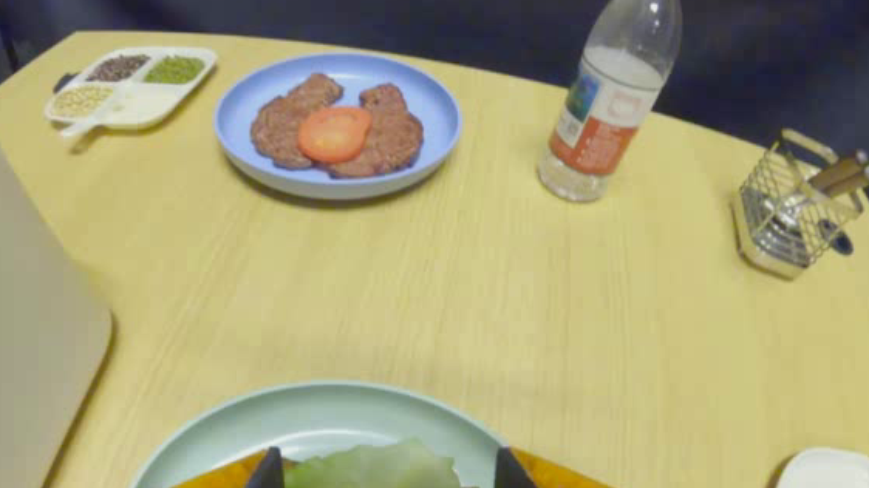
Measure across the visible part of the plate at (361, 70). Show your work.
True span ~ 21.1 cm
Edges: (215, 126), (460, 126)
Span in pixels = 460 - 215 = 245 px
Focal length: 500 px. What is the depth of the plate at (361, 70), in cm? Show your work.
Depth = focal length * true span / span in pixels = 500 * 21.1 / 245 = 43.1 cm
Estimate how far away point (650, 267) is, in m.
0.361
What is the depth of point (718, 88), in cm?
59.1
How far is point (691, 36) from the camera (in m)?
0.541
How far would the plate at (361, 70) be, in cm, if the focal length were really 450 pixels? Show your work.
Depth = focal length * true span / span in pixels = 450 * 21.1 / 245 = 38.8 cm
